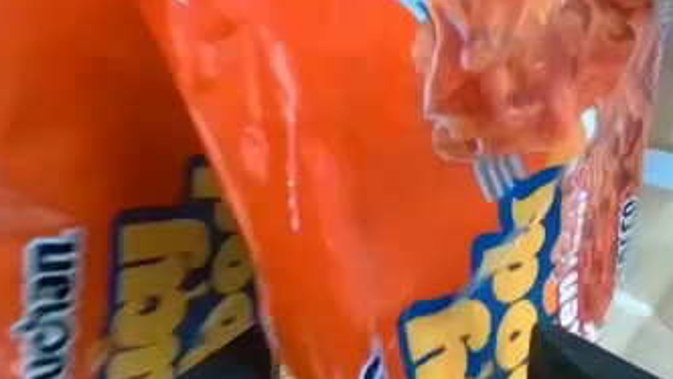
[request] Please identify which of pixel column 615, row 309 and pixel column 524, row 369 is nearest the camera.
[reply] pixel column 524, row 369
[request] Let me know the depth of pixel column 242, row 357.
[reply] 88 millimeters
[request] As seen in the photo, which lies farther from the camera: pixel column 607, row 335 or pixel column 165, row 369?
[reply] pixel column 607, row 335
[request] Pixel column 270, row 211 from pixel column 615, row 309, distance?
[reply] 138 millimeters
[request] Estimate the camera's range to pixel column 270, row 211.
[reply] 72 millimeters
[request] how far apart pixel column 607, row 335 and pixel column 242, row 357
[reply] 131 millimeters
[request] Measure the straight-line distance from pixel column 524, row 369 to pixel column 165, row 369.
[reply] 59 millimeters
